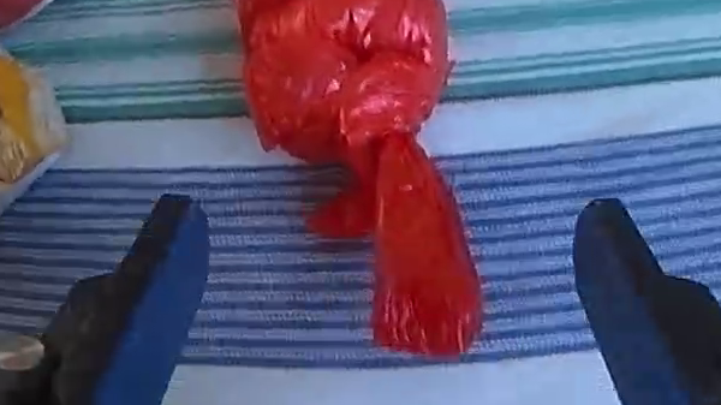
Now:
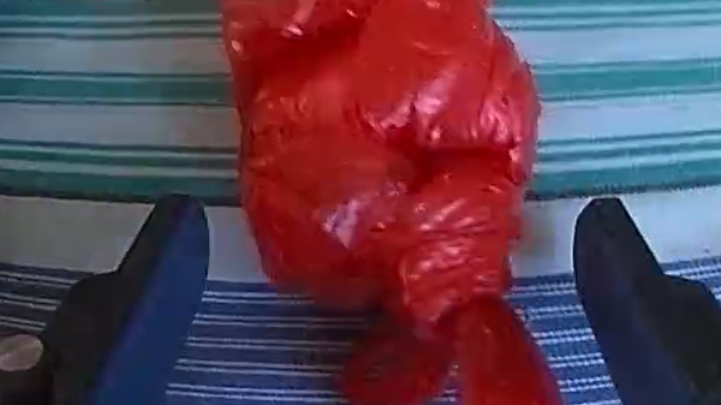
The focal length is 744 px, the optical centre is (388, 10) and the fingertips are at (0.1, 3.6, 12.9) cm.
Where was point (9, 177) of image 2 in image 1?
[84, 111]
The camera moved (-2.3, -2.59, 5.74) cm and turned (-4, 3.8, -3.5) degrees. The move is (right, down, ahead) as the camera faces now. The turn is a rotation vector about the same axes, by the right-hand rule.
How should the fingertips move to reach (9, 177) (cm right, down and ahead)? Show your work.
Same point in image 1: (84, 111)
Lens distortion: too large to triangulate
Depth ≈ 14.1 cm
Right of the camera ≈ -8.1 cm
Down from the camera ≈ 3.6 cm
From the fingertips = (right, down, depth) - fingertips = (-8.1, 3.6, 14.1) - (0.1, 3.6, 12.9) = (-8.2, 0.0, 1.2) cm
Between the fingers? no
